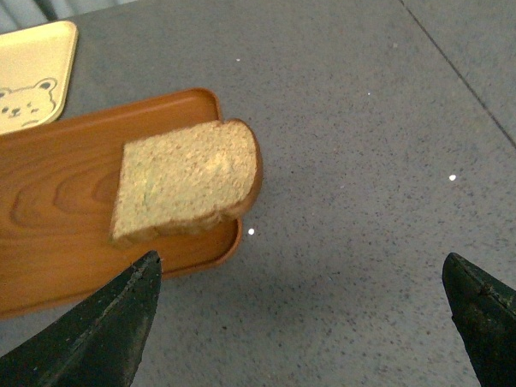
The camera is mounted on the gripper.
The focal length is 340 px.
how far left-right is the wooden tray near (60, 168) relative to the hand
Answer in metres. 0.246 to the left
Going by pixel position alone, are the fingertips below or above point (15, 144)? below
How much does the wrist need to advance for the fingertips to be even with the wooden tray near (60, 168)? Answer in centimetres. 25.7
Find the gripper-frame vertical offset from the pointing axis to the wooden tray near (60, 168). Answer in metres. 0.101 down
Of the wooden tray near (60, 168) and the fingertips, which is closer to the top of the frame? the wooden tray near (60, 168)
